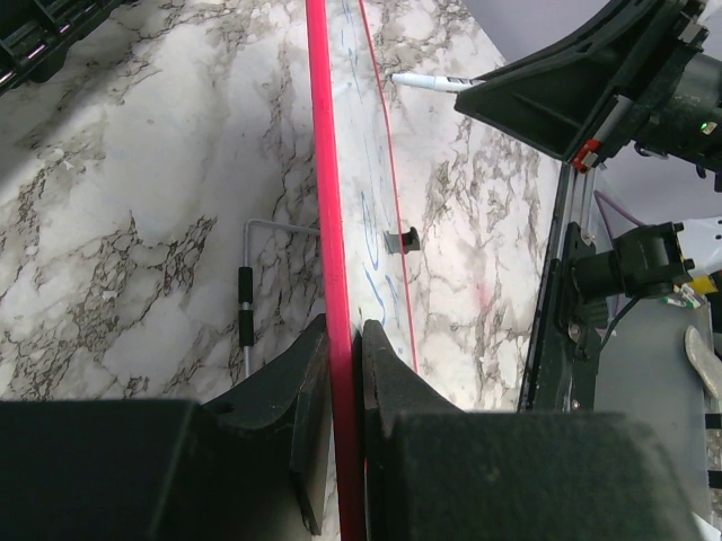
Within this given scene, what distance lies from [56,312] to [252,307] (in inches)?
4.75

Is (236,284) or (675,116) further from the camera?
(236,284)

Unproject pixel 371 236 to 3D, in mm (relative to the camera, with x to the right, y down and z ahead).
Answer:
(3, -17, 184)

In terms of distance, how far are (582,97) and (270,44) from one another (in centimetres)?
27.9

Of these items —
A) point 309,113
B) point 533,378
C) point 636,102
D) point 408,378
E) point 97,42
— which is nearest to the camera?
point 408,378

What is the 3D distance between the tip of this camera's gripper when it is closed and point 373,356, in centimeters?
4.4

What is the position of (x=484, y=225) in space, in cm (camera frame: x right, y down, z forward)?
(14.9, -6.2, 54.5)

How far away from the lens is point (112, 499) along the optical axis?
0.03 metres

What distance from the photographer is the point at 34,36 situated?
0.18 m

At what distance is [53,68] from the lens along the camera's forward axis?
27.3 cm

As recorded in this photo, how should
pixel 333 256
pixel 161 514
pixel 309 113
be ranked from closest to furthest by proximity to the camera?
pixel 161 514
pixel 333 256
pixel 309 113

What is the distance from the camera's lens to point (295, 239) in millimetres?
367

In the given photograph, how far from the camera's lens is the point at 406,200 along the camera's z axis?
1.532ft

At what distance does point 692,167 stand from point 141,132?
0.87m

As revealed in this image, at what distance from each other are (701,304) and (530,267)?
25.22 inches

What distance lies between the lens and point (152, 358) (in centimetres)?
27.8

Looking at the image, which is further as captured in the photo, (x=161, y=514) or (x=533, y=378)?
(x=533, y=378)

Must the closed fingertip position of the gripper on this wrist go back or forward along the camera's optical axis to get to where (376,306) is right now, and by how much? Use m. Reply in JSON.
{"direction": "forward", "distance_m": 0.022}

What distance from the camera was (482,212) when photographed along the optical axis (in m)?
0.55

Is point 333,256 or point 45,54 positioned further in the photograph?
point 45,54

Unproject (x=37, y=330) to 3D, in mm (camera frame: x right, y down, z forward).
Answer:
(-183, 31, 245)

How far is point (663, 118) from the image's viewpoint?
26.1 centimetres

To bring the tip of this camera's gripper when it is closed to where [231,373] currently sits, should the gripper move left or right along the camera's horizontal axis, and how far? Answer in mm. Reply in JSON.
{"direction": "left", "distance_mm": 86}

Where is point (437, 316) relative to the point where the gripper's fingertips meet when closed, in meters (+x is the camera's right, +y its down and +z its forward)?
(0.081, 0.022, 0.302)

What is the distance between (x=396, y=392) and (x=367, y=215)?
0.350ft

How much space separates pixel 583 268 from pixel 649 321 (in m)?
0.28

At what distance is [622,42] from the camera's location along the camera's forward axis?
0.812 feet
